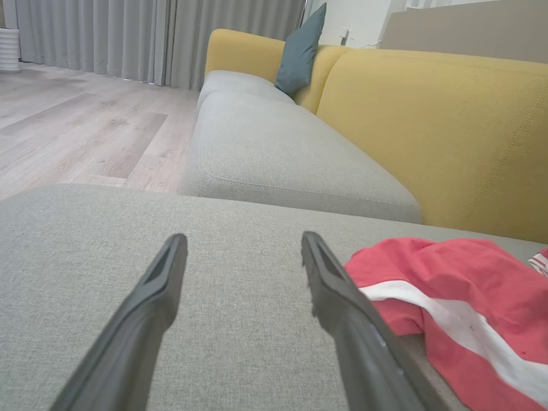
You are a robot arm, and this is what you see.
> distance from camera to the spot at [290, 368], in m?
0.212 m
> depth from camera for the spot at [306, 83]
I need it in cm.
176.5 cm
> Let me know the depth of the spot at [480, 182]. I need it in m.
0.668 m
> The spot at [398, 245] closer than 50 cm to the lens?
Yes
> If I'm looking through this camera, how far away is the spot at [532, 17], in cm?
92.5 cm
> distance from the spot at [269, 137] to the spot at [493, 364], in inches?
26.9 in
